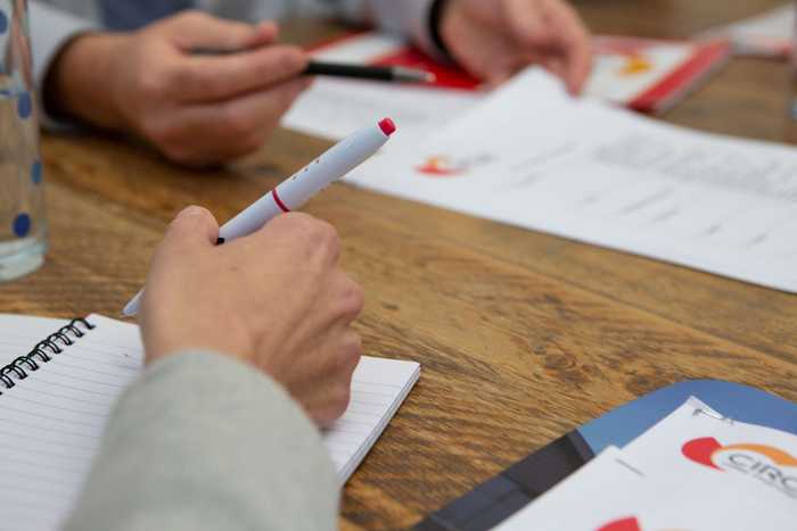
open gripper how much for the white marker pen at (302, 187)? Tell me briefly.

About 11 mm across.

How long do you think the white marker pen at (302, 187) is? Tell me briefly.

Approximately 130 mm.

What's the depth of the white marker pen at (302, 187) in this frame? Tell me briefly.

Maybe 538 mm.

